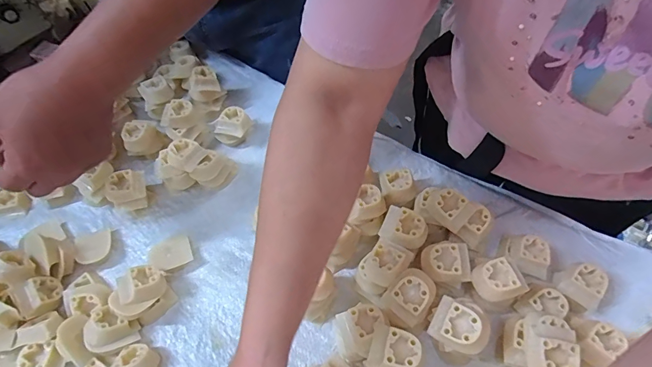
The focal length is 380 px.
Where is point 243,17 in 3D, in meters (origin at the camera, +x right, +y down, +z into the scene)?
(-0.114, -0.231, 0.536)

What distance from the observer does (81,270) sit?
0.445 metres

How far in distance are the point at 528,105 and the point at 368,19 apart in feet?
0.515

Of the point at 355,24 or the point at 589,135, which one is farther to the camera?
the point at 589,135

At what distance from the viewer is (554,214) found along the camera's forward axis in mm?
466

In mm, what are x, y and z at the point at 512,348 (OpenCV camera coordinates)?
(170, 151, 351)

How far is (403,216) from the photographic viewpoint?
400 millimetres

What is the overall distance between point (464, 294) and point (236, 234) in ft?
0.881

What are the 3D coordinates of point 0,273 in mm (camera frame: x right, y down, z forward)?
(-330, 91, 390)

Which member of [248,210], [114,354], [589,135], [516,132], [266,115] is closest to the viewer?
[589,135]

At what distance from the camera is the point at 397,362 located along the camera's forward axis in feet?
1.042

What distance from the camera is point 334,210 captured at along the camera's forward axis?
27.9cm

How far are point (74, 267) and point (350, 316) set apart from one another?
32.6 cm

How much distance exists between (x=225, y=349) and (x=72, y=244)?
0.738 feet

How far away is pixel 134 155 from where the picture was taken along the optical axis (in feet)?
1.712

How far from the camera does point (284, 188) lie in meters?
0.258

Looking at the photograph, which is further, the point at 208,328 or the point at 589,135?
the point at 208,328

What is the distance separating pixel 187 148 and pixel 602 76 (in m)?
0.412

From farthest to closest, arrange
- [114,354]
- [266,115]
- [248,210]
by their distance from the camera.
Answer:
[266,115] → [248,210] → [114,354]

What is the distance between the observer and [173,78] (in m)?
0.565

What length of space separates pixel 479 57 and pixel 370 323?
24.5 centimetres

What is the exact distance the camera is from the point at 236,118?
0.504m

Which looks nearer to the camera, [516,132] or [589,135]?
[589,135]
